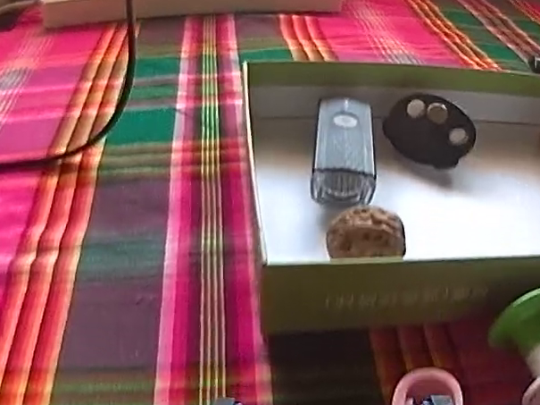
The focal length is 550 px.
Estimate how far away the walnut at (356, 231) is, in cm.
19.7
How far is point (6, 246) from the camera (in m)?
0.208
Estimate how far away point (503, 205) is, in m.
0.256
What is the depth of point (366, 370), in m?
0.186
